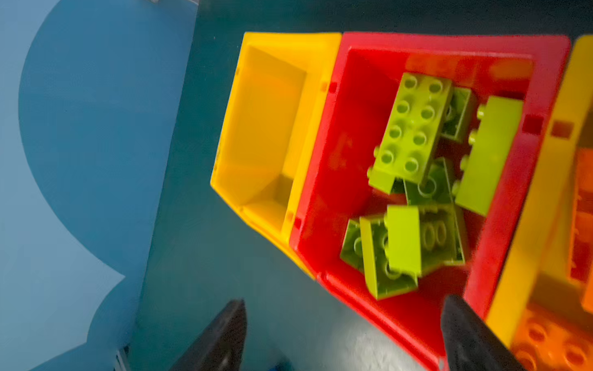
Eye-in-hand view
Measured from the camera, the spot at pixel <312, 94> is 28.4 cm away.
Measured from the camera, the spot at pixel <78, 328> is 62.3 cm away.
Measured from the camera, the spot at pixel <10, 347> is 57.3 cm away.
